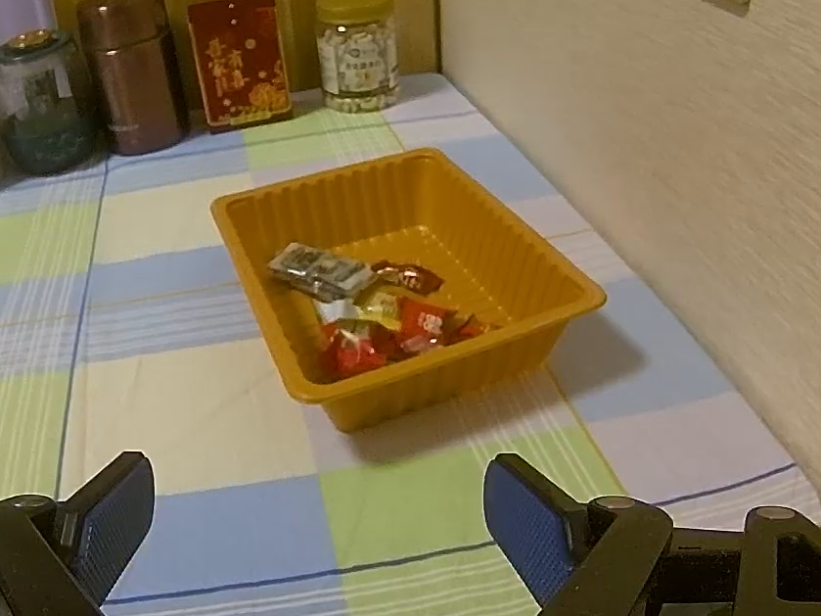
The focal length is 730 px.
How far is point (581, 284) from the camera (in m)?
0.467
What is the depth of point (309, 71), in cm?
96.7
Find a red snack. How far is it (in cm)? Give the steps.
Location: (416, 278)
Edges: (376, 263), (439, 287)
Span in pixels = √((439 − 376)² + (287 − 263)²) = 67 px
Physical span ≈ 5.6 cm
Distance from the camera = focal length × physical span / span in pixels = 730 × 5.6 / 67 = 61.0 cm
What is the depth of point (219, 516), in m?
0.425
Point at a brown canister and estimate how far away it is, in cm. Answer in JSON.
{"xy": [127, 39], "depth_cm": 80.5}
